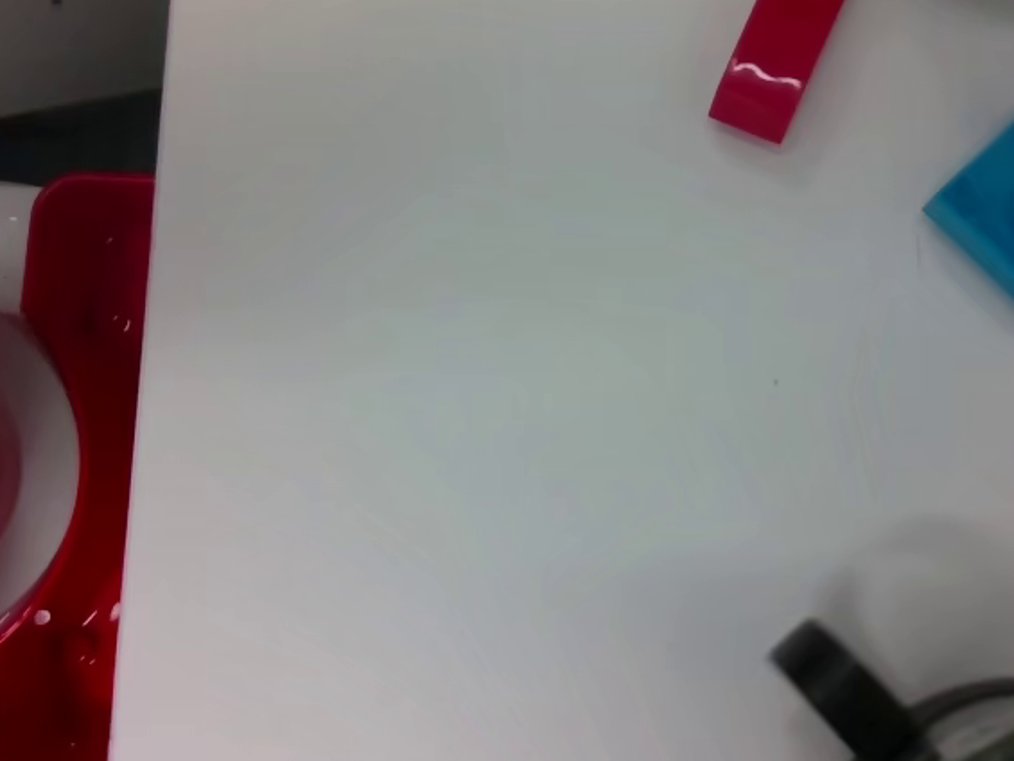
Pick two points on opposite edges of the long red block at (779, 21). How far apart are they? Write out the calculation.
Physical size ≈ 1.6 cm
Edges: (753, 10), (827, 42)
Apparent size = √((827 − 753)² + (42 − 10)²) = 81 px
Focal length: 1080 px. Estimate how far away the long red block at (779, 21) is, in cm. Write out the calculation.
Depth = focal length × physical size / apparent size = 1080 × 1.6 / 81 = 21.3 cm
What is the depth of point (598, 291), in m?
0.22
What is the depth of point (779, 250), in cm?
21.7
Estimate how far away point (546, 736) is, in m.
0.21
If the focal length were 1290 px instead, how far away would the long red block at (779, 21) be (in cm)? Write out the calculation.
Depth = focal length × physical size / apparent size = 1290 × 1.6 / 81 = 25.5 cm
